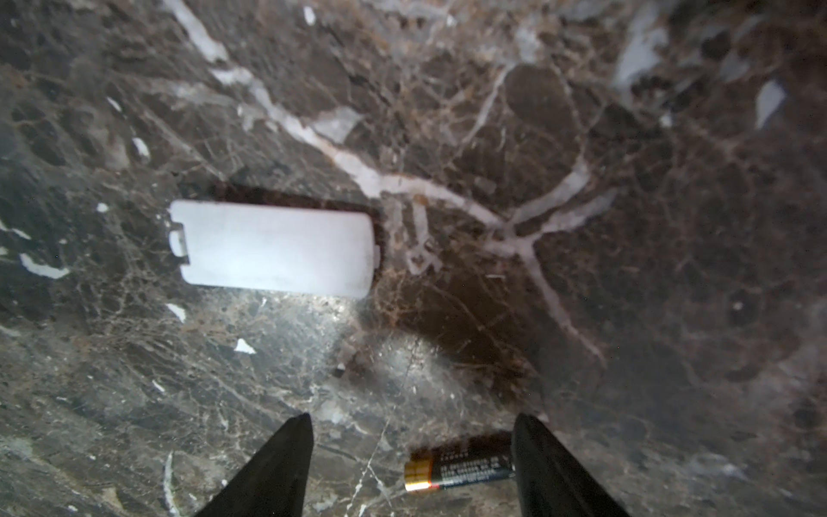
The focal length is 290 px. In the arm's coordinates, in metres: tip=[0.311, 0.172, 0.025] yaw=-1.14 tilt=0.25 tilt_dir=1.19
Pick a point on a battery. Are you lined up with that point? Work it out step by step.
Battery: at (475, 460)
Where the gripper would land: (412, 404)
Offset right in the image ≈ 0.023 m
Offset up in the image ≈ -0.015 m
Image right, in the arm's axes = (cos(yaw), sin(yaw)) = (cos(-1.14), sin(-1.14)) = (0.418, -0.909)
Image up, in the arm's axes = (-sin(yaw), cos(yaw)) = (0.909, 0.418)
Move = offset right * image right + offset up * image up = 0.023 * (0.418, -0.909) + (-0.015) * (0.909, 0.418) = (-0.004, -0.027) m
New position = tip + move = (0.311, 0.172) + (-0.004, -0.027) = (0.307, 0.145) m
Length of the move = sqrt((-0.004)^2 + (-0.027)^2) = 0.027 m
Lined up (within 0.02 m)? 0.027 >= 0.02, so no
